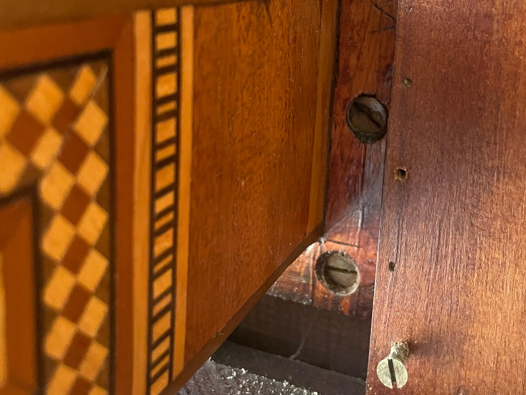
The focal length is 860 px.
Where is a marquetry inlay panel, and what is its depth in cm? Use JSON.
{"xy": [164, 198], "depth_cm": 11.9}
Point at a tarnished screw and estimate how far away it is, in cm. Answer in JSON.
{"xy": [366, 118], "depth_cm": 17.5}
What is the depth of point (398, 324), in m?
0.164
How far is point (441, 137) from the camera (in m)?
0.157
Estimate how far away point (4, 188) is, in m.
0.100
